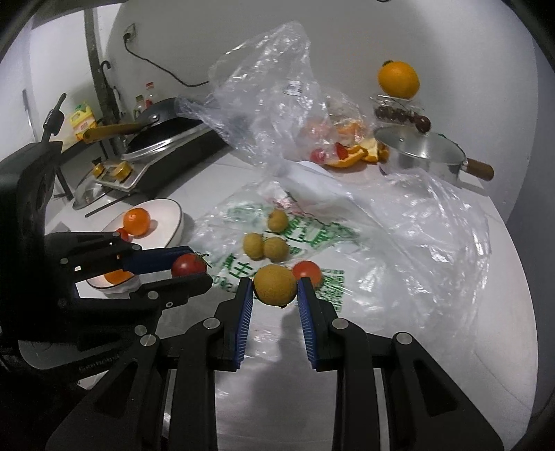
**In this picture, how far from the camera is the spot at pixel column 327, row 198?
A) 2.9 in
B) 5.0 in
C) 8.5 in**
C) 8.5 in

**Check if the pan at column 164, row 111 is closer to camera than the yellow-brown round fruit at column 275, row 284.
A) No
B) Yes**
A) No

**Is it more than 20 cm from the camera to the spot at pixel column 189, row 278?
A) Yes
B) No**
B) No

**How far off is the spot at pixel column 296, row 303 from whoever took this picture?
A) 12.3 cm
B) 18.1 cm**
B) 18.1 cm

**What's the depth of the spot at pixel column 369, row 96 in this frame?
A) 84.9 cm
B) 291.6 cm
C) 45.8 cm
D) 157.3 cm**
C) 45.8 cm

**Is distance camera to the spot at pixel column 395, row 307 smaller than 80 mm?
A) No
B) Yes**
A) No

